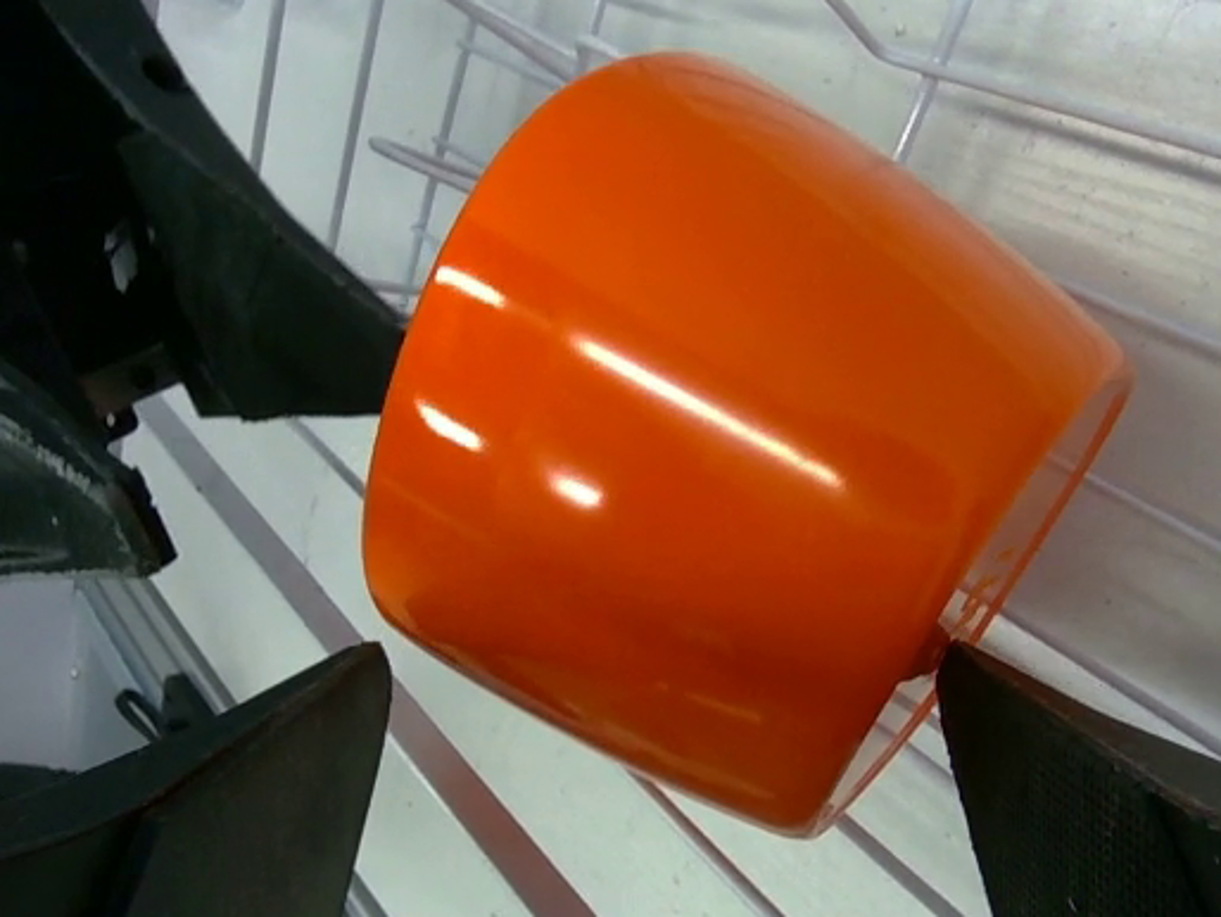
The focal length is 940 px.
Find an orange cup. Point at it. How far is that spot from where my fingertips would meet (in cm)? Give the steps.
Where the fingertips would meet: at (656, 641), depth ≈ 14.9 cm
Orange cup: at (737, 431), depth ≈ 10.8 cm
Forward = object depth - fingertip depth = 10.8 - 14.9 = -4.1 cm
Right of the fingertips ≈ 1.0 cm
Down from the fingertips ≈ -2.9 cm
Distance = √(forward² + right² + down²) = √((-4.1)² + 1.0² + (-2.9)²) = 5.1 cm
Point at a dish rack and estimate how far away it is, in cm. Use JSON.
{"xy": [1165, 119], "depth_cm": 18.2}
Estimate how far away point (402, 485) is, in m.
0.123
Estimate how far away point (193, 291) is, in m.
0.170
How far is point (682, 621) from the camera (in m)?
0.115
